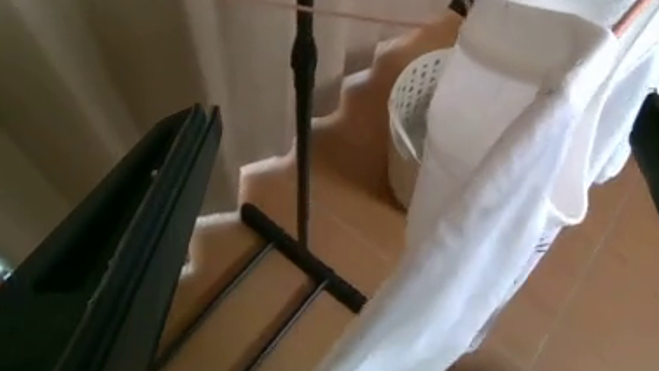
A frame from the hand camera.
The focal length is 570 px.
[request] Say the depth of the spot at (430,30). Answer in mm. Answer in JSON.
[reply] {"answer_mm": 1843}
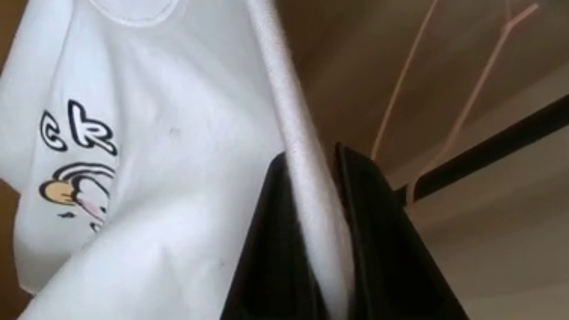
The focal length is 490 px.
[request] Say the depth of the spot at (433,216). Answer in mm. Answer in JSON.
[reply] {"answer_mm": 781}
